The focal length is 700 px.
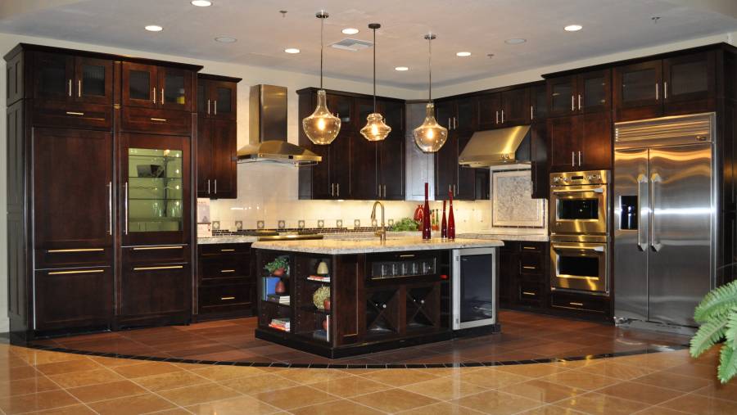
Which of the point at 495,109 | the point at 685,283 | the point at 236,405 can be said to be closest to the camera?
the point at 236,405

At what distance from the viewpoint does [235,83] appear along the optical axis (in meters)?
8.08

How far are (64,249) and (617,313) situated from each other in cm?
550

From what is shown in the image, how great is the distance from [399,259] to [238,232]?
299cm

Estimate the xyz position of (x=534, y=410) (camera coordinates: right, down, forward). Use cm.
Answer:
(99, 121, 415)

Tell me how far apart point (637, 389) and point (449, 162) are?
5105mm

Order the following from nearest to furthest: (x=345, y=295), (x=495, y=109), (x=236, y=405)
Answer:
(x=236, y=405) → (x=345, y=295) → (x=495, y=109)

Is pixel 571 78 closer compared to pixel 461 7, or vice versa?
pixel 461 7

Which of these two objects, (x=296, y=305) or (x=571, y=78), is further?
(x=571, y=78)

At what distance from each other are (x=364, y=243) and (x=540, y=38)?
112 inches

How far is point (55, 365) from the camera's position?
5.37 metres

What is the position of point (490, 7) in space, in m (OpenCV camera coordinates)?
(1.04, -1.69, 5.92)

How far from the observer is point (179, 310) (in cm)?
720

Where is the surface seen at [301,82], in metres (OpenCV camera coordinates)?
(-0.85, -1.59, 8.85)

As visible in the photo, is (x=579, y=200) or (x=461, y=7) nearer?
(x=461, y=7)

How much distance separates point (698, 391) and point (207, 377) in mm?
3325

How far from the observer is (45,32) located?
6.68 meters

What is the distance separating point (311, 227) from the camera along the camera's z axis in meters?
8.99

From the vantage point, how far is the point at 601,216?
290 inches

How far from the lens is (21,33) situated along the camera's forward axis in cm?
671

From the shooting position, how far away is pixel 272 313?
6312mm

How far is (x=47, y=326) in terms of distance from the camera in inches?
254

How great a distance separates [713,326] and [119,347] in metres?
5.32
